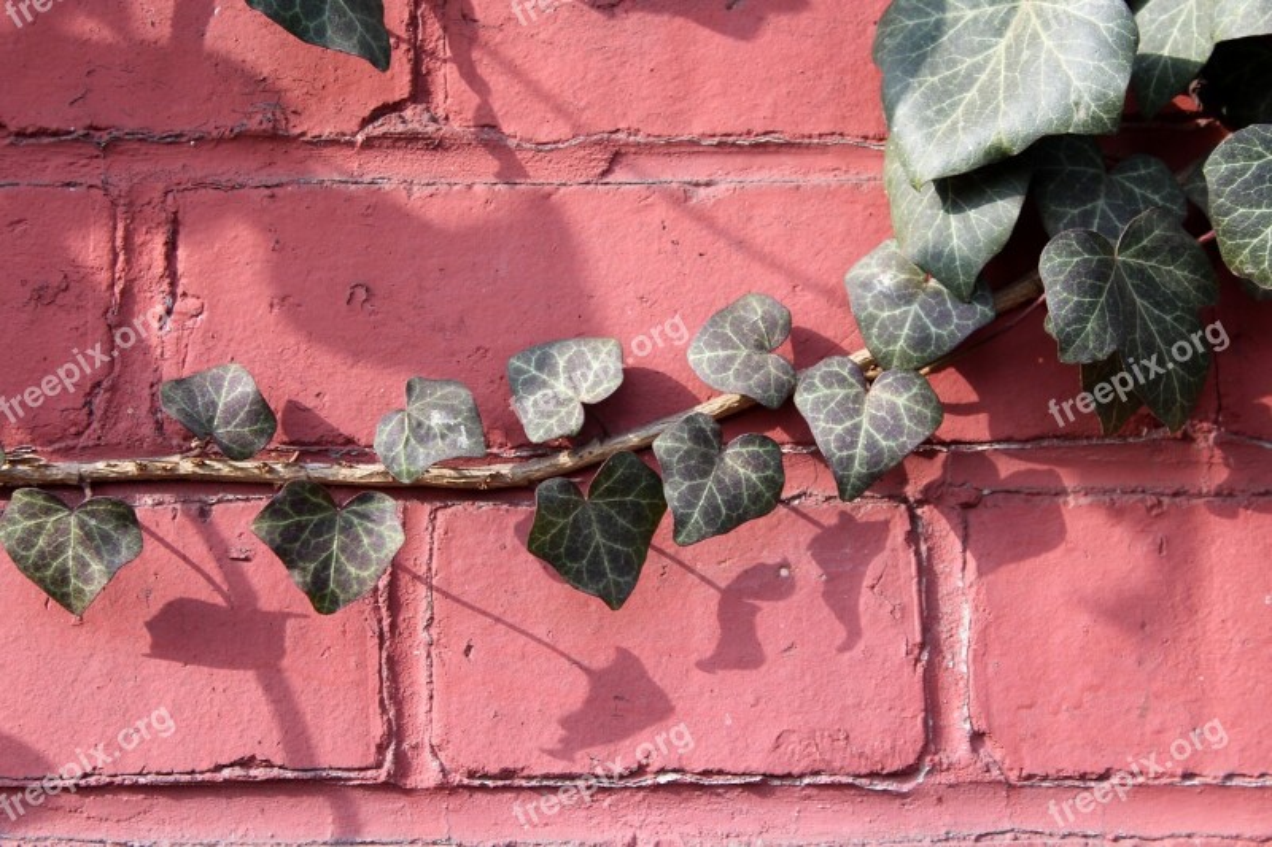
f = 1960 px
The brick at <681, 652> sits 47.9 centimetres from the camera.
